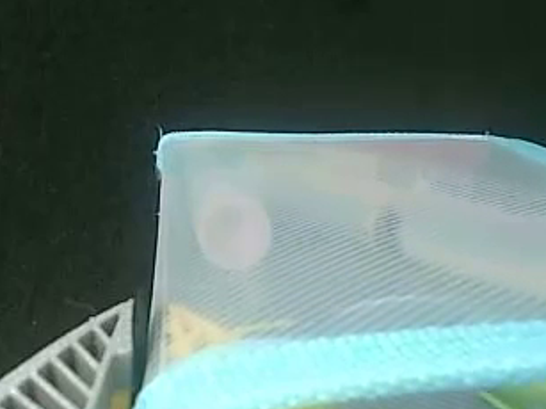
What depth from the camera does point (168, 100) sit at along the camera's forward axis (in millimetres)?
313

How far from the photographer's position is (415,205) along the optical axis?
284 mm

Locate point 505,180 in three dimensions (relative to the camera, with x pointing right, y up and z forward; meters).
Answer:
(0.083, 0.009, 0.296)

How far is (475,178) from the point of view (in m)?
0.294

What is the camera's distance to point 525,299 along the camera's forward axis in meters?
0.268

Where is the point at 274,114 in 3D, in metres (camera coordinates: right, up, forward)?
(0.001, 0.035, 0.314)

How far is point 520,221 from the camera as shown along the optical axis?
11.12 inches

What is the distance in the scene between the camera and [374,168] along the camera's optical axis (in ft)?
0.957

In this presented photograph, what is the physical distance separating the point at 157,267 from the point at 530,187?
0.135 metres

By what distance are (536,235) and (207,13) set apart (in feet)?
0.492

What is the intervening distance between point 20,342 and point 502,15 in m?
0.226

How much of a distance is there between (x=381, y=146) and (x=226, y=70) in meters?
0.067

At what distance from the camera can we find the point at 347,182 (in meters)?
0.286

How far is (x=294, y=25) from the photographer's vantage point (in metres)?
0.323
